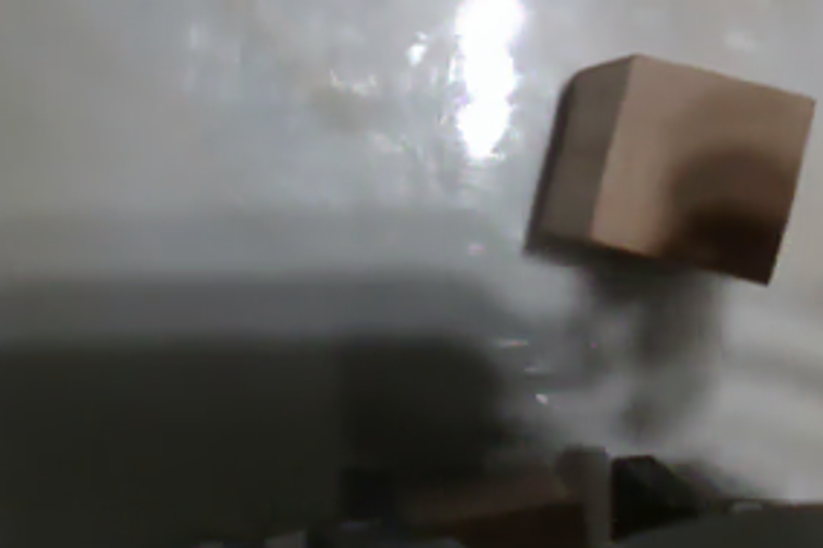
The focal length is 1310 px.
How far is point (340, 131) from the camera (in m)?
0.23
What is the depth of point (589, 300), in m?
0.23
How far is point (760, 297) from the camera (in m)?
0.23
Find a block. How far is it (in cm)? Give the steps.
Pixel: (679, 140)
Endpoints: (555, 145), (792, 198)
Apparent size = √((792 − 555)² + (198 − 145)²) = 243 px
Actual size ≈ 4.0 cm
Distance from the camera = focal length × actual size ÷ apparent size = 1310 × 4.0 ÷ 243 = 21.6 cm
